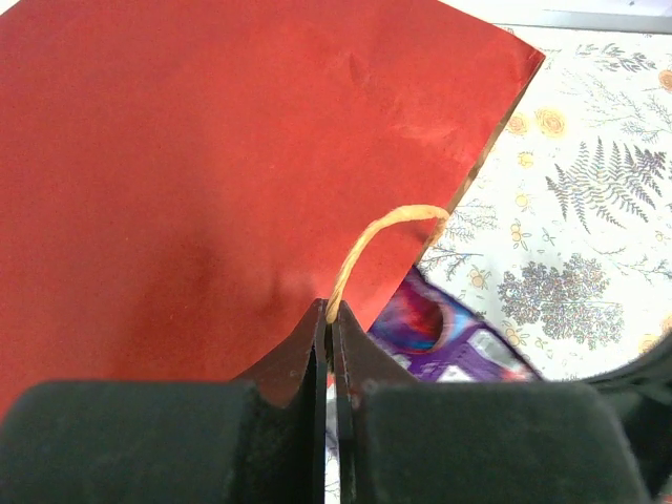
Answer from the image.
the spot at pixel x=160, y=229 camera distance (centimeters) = 18.3
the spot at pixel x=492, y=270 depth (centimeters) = 36.7
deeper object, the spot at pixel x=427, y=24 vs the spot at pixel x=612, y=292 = spot at pixel x=612, y=292
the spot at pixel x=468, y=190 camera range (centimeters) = 38.3
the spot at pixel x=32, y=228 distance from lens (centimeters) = 18.7
